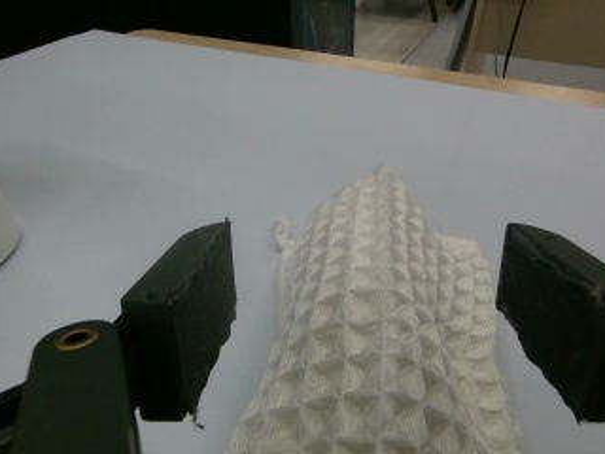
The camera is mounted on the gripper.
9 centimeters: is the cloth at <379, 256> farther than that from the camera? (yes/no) Yes.
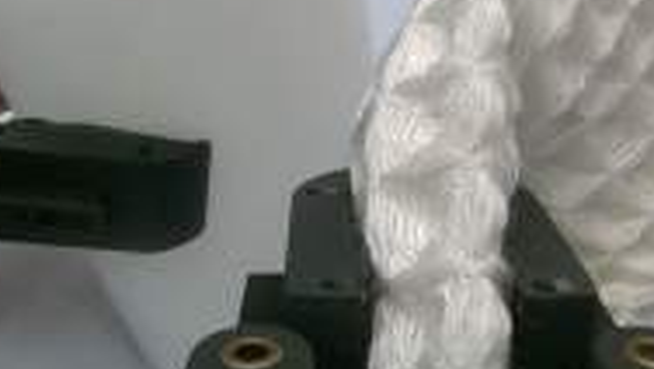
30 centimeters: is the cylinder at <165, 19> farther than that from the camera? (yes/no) No.
